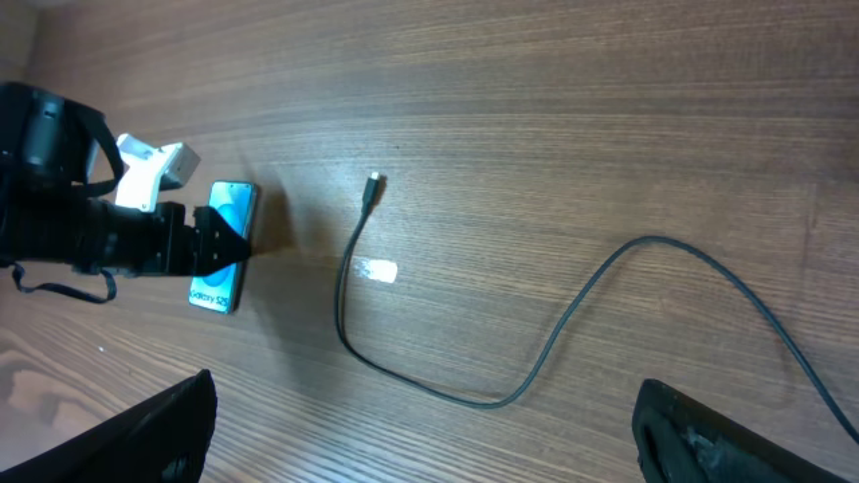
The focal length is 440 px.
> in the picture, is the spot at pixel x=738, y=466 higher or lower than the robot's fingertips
Lower.
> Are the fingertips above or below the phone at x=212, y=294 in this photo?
Below.
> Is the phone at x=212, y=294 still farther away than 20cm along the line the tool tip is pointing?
Yes.
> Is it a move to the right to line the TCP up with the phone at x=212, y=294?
No.
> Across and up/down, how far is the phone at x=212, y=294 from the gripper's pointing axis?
Left by 23.3cm, then down by 17.7cm.
